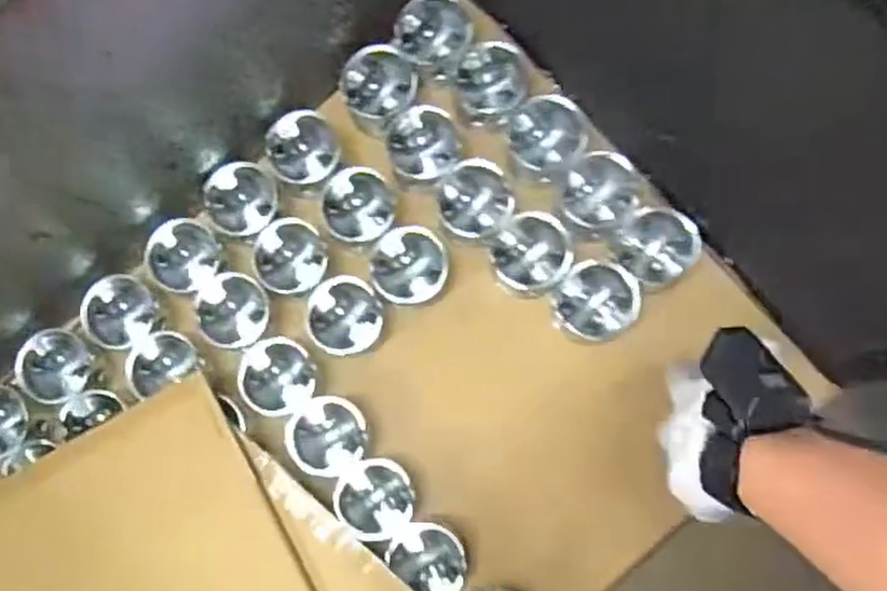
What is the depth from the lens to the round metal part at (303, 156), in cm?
93.5
